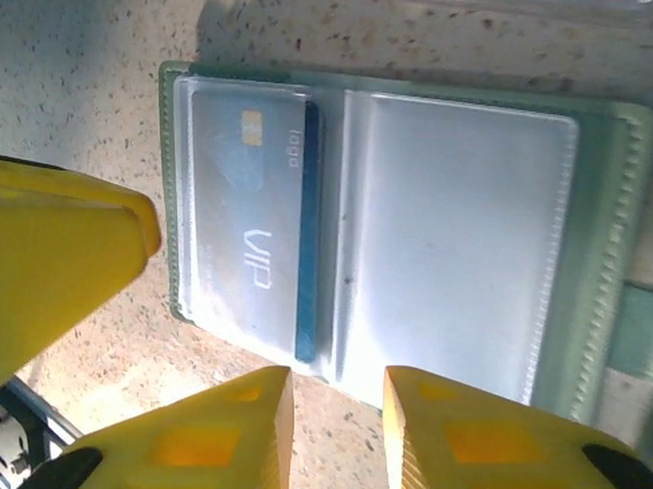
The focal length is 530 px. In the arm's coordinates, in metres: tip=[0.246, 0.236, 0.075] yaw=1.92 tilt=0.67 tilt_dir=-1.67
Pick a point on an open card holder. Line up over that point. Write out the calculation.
Open card holder: pixel (456, 246)
Spot straight below the gripper: (462, 295)
Gap right in the image ~ -0.002 m
Gap up in the image ~ 0.013 m
Image right, in the arm's axes = (cos(yaw), sin(yaw)) = (cos(1.92), sin(1.92)) = (-0.342, 0.940)
Image up, in the arm's axes = (-sin(yaw), cos(yaw)) = (-0.940, -0.342)
Move = gap right * image right + gap up * image up = -0.002 * (-0.342, 0.940) + 0.013 * (-0.940, -0.342) = (-0.012, -0.006) m
New position = tip + move = (0.246, 0.236) + (-0.012, -0.006) = (0.234, 0.230) m
Length of the move = sqrt((-0.012)**2 + (-0.006)**2) = 0.013 m
Already lined up (within 0.02 m)? 0.013 < 0.02, so yes
